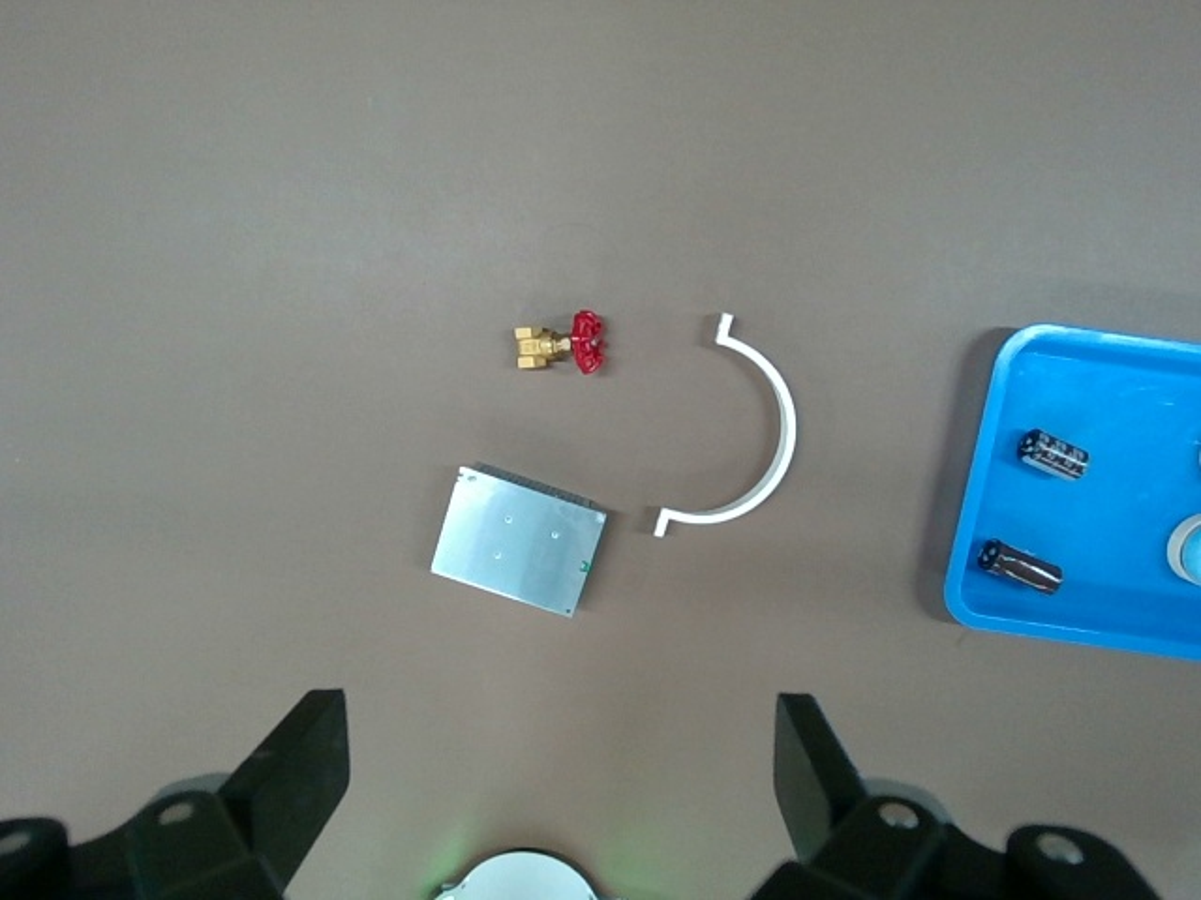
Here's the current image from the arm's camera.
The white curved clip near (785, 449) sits 24.1 inches from the camera.
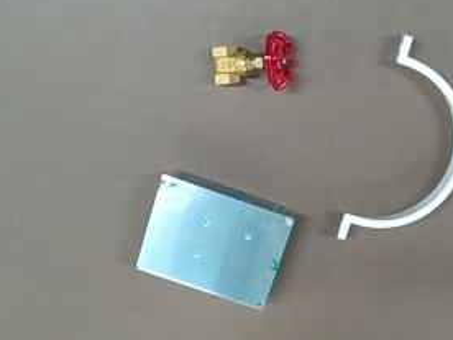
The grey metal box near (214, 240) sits 23.7 inches from the camera.
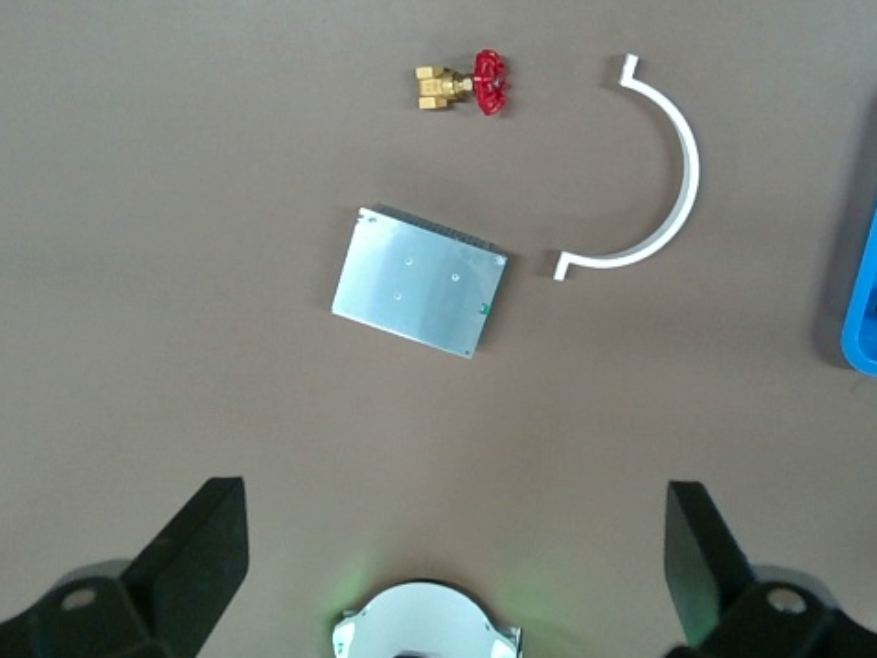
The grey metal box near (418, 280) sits 24.0 inches from the camera.
